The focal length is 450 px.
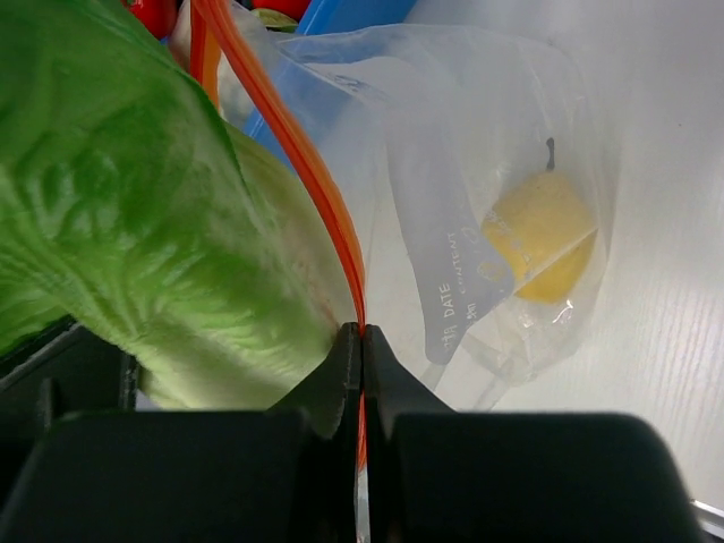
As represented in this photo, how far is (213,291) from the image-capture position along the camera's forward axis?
104 millimetres

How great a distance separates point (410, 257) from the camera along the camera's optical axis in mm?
385

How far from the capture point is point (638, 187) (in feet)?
0.98

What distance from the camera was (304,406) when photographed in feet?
0.27

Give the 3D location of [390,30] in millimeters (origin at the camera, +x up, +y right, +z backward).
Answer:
(197, 23, -363)

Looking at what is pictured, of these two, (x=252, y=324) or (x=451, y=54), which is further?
(x=451, y=54)

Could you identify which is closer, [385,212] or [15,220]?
[15,220]

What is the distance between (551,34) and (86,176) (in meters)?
0.33

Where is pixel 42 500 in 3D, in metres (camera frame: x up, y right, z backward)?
(-0.016, -0.022, -0.031)

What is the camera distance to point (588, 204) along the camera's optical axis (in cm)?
31.7

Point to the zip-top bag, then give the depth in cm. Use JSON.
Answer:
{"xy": [453, 149], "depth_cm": 35.6}

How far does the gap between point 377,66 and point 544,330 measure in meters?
0.26

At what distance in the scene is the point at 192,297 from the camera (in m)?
0.10

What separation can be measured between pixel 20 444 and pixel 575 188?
33.9cm

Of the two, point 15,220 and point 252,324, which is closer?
point 15,220

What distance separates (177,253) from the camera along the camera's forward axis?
9.6cm

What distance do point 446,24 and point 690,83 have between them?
179mm

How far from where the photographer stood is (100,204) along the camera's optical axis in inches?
3.37
